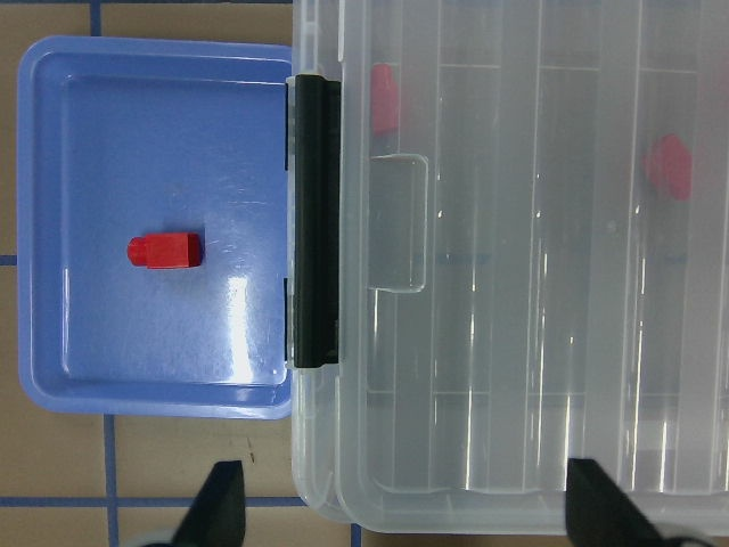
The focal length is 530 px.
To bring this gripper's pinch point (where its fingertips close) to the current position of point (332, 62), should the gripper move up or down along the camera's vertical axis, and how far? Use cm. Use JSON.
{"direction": "up", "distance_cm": 19.2}

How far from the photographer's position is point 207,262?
497 millimetres

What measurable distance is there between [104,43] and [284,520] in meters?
0.47

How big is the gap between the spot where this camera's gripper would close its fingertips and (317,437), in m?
0.19

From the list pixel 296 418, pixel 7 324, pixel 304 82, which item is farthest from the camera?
pixel 7 324

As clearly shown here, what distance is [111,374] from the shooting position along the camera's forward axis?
502 mm

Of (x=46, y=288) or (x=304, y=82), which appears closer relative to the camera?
(x=304, y=82)

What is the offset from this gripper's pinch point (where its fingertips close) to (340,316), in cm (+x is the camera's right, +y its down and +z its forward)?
(-3.0, -3.1, 17.0)

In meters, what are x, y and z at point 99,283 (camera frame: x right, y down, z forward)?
(-0.254, 0.010, 0.496)

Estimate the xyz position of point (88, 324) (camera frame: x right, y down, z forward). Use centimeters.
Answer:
(-26.6, 4.9, 49.8)

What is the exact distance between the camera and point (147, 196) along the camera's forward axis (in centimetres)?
49.2

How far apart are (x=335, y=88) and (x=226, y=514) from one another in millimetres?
263

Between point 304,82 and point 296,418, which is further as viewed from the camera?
point 296,418

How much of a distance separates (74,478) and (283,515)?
205 millimetres

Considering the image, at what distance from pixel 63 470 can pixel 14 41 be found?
40.6cm

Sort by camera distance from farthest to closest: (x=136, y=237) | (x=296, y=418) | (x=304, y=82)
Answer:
(x=136, y=237) → (x=296, y=418) → (x=304, y=82)

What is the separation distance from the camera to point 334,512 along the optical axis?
0.33 metres

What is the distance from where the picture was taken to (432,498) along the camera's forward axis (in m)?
0.35

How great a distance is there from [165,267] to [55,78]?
20.3 cm

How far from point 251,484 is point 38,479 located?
0.21m

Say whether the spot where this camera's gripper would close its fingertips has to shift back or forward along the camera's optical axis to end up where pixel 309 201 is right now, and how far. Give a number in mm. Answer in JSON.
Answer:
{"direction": "forward", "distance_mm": 159}

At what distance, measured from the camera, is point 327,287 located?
12.88 inches

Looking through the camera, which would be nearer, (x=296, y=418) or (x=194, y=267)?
(x=296, y=418)

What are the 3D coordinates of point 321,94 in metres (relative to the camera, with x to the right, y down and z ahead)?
(-0.029, -0.109, 0.320)

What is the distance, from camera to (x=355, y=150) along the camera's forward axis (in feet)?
1.07

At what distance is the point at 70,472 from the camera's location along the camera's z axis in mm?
507

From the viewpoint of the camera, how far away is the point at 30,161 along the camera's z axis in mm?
471
